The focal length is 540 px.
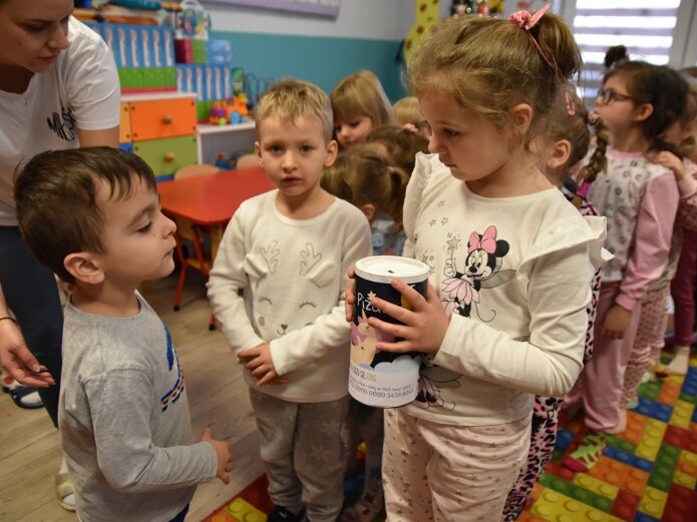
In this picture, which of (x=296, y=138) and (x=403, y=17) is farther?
(x=403, y=17)

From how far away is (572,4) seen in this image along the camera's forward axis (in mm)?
4543

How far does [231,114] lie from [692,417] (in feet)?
10.8

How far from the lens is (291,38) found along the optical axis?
4511 millimetres

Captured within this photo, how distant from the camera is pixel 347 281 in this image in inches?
51.6

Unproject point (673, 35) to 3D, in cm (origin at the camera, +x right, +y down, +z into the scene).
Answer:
(251, -174, 410)

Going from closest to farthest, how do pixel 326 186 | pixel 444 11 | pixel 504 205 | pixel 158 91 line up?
pixel 504 205, pixel 326 186, pixel 158 91, pixel 444 11

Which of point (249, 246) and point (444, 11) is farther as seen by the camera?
point (444, 11)

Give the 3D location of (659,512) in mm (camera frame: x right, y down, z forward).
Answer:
(999, 808, 1703)

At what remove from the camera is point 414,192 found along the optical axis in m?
1.14

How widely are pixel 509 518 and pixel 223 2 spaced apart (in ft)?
12.4

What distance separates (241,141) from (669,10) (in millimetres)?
3485

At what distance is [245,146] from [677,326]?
3281 mm

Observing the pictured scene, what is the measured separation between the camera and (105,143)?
4.38ft

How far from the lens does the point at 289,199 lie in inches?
52.1

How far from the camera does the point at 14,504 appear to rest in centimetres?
171

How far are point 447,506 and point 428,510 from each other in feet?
0.48

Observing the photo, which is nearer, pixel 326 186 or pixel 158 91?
pixel 326 186

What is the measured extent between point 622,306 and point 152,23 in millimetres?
3009

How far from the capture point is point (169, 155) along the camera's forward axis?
3385 mm

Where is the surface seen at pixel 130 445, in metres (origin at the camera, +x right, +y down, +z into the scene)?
(-0.36, 0.30, 0.88)

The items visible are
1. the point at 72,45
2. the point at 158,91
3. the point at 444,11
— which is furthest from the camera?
the point at 444,11

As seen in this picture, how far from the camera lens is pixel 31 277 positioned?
148 cm
